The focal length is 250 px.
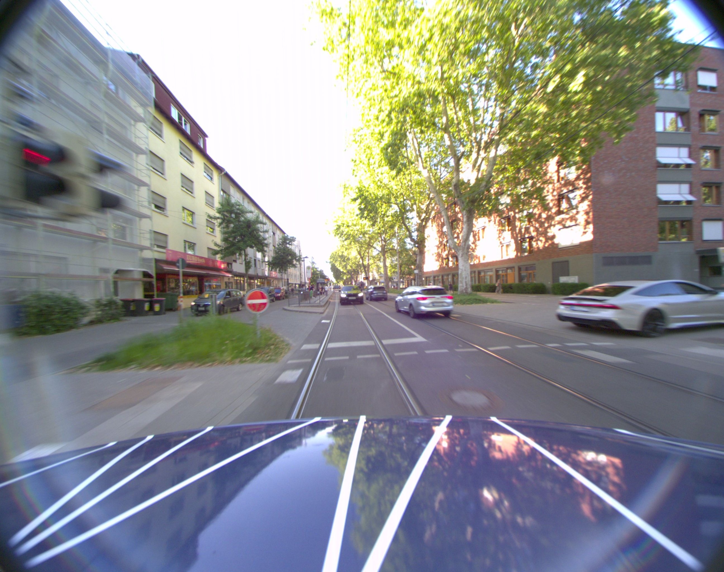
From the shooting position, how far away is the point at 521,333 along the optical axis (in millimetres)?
8354

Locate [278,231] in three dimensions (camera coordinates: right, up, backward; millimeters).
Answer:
(-18611, 12478, -55963)

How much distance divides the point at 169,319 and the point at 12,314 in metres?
5.95

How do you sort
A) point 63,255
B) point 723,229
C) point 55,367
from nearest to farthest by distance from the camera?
point 55,367
point 63,255
point 723,229

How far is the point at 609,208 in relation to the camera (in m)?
20.3

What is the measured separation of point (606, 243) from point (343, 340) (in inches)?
950

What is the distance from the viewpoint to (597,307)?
6727mm

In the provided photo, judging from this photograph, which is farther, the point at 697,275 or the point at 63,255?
the point at 697,275

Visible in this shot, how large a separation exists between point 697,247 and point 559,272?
1025 cm

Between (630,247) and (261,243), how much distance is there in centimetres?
3141

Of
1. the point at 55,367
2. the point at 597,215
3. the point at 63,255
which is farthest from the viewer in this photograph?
the point at 597,215

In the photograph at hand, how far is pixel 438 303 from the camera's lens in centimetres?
1007

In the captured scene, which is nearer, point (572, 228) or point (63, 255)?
point (63, 255)

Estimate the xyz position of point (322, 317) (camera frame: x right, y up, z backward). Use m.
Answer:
(-2.22, -1.54, -13.79)

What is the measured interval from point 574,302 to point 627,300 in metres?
1.15

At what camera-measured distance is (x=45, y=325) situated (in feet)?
31.4

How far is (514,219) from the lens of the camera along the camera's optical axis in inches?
1145

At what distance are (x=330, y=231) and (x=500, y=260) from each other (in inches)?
1611

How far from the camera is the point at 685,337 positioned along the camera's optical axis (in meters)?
6.85

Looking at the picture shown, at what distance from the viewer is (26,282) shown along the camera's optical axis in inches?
406

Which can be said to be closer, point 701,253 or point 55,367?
point 55,367

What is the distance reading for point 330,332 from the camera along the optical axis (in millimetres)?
9586

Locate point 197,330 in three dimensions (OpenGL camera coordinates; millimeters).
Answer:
(-5063, -1260, -7739)
